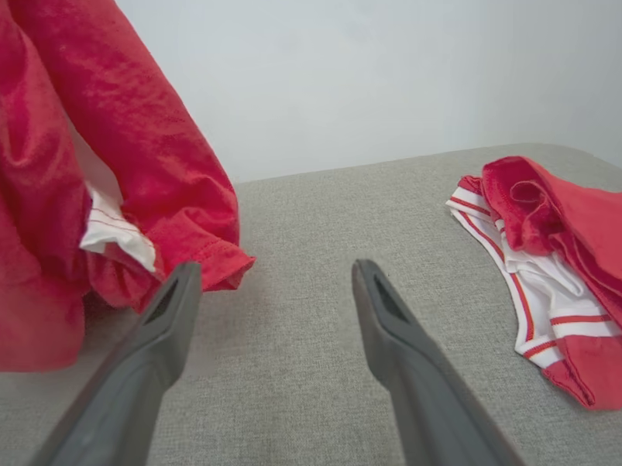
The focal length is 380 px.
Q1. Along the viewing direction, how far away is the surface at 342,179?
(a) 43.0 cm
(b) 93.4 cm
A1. (a) 43.0 cm

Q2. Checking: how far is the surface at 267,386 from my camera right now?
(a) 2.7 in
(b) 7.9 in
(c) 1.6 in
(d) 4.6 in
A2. (b) 7.9 in

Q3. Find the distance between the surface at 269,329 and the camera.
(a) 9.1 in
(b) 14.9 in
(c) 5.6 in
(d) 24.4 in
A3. (a) 9.1 in

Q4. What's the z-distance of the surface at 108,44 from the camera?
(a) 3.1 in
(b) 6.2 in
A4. (b) 6.2 in

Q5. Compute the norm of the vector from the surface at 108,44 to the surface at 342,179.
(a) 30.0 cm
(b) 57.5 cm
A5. (a) 30.0 cm

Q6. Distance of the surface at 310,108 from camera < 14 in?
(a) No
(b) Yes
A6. (a) No

